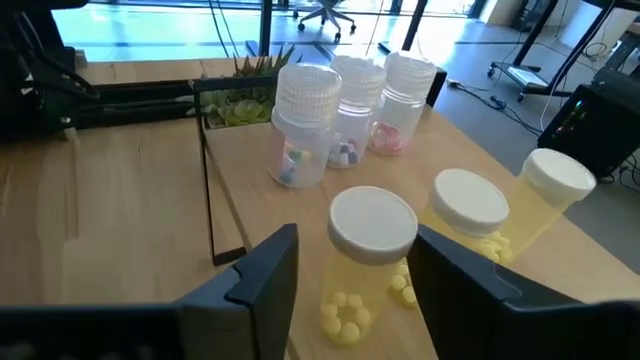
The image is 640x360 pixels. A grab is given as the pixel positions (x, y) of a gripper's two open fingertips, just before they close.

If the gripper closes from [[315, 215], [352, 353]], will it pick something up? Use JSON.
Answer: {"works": true}

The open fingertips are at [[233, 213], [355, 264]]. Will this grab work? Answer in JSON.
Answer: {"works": false, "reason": "finger_hits_object"}

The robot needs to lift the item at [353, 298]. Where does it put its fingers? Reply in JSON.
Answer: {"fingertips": [[289, 242], [417, 305]]}

